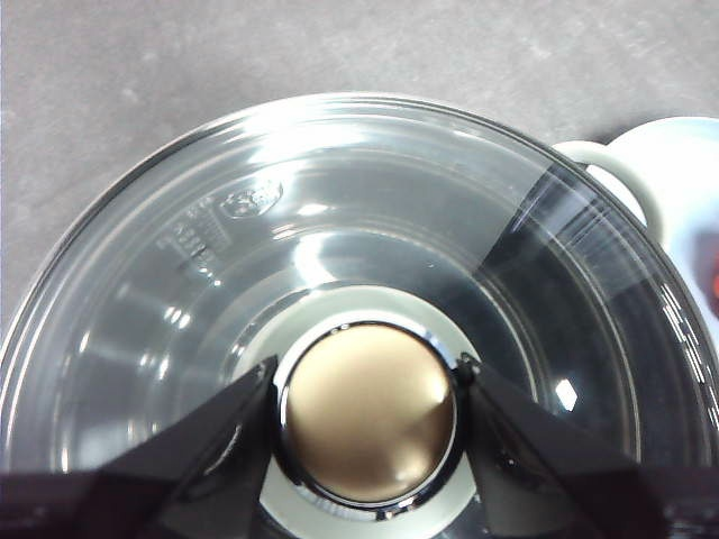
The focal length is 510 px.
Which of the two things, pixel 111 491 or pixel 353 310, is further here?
pixel 353 310

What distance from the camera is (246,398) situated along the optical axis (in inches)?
4.21

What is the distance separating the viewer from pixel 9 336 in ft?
0.47

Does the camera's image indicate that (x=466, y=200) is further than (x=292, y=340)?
Yes

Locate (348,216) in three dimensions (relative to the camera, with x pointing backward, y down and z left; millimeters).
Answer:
(-185, -20, 7)

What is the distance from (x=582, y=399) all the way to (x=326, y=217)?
0.358 ft

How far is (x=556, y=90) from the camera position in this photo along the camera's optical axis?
367 mm

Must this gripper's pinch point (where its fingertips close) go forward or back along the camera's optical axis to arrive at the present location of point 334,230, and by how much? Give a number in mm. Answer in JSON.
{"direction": "forward", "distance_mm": 53}

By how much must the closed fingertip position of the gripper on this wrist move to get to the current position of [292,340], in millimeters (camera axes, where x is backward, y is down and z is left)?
(0, -8, 20)

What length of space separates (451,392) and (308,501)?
39 millimetres

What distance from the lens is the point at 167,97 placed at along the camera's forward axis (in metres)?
0.35

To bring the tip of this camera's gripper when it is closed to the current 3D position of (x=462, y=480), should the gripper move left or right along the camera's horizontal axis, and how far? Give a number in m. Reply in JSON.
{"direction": "right", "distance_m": 0.023}

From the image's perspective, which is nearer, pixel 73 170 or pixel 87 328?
pixel 87 328

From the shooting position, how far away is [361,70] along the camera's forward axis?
1.184 feet

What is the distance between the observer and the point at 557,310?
0.18 metres

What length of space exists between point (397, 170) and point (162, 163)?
77mm

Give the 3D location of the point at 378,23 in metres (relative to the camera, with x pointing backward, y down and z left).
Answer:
(-0.372, -0.179, -0.007)

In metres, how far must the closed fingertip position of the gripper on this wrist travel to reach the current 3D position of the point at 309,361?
0.02

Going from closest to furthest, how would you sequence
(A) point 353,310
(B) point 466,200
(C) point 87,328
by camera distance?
(A) point 353,310
(C) point 87,328
(B) point 466,200

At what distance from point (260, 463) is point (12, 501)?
0.07 metres

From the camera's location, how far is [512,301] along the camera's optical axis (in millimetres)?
185

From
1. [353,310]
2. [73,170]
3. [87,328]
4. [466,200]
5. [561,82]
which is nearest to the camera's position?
[353,310]

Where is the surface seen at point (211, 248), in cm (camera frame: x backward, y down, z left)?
(-17.6, -0.7, 5.4)

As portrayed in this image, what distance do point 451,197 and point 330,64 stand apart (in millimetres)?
222

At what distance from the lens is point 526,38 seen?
0.38 metres

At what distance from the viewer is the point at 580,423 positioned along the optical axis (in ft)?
0.57

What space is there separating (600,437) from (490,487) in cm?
8.2
